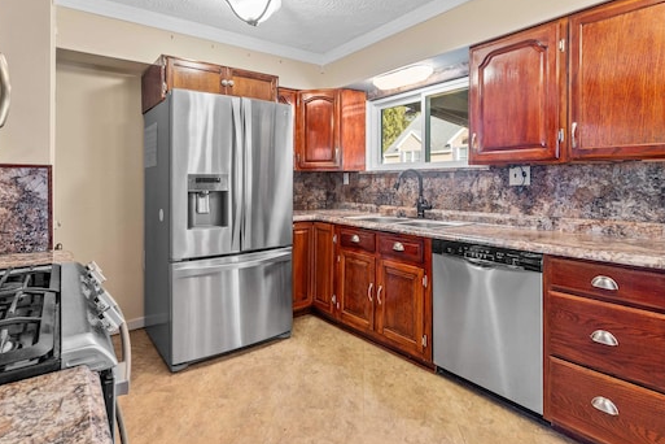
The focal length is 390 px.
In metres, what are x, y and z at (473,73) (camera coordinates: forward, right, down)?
(2.62, 0.88, -0.93)

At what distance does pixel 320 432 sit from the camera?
188cm

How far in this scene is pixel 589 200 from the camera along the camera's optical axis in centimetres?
239

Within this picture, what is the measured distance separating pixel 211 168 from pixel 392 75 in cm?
153

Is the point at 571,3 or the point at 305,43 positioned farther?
the point at 305,43

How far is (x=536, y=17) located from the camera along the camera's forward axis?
2.34m

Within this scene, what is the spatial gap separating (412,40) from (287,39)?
114cm

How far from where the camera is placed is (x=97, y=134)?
9.80 feet

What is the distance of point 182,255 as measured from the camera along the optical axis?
7.94 ft

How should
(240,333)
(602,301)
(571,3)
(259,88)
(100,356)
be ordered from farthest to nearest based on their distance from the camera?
(259,88) → (240,333) → (571,3) → (602,301) → (100,356)

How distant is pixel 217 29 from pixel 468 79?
2037mm

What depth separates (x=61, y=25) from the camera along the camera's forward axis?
2594 mm

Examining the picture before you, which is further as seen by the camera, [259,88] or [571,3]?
[259,88]

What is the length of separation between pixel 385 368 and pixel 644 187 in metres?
1.75

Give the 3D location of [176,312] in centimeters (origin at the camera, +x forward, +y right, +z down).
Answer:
(240, -99, 57)

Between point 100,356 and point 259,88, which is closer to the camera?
point 100,356

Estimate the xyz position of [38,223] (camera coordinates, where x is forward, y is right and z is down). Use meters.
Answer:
(1.60, -1.26, 0.01)

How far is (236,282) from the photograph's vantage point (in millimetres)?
2648

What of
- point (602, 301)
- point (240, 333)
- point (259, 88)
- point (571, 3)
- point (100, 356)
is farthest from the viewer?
point (259, 88)

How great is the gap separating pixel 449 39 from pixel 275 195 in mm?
1606

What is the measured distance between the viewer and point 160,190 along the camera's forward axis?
2.58 metres

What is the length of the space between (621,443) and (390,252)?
150 cm

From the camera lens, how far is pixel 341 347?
9.58ft
